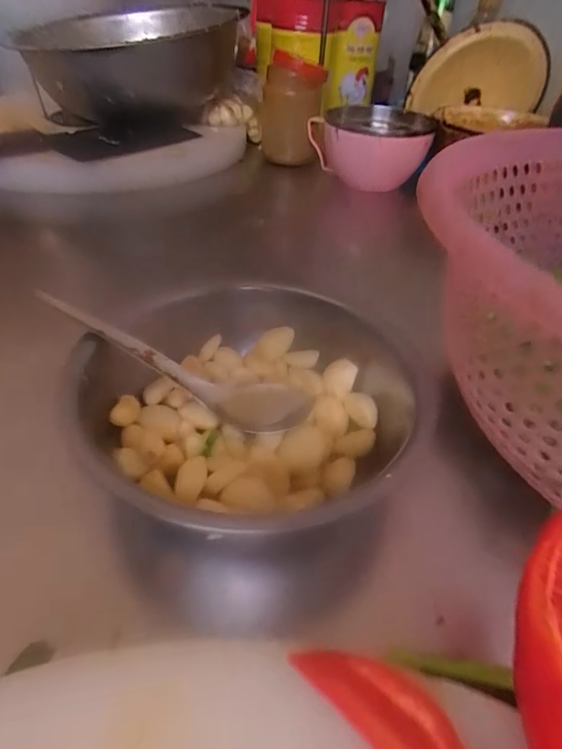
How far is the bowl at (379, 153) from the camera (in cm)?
62.9
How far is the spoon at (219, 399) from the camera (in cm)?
25.4
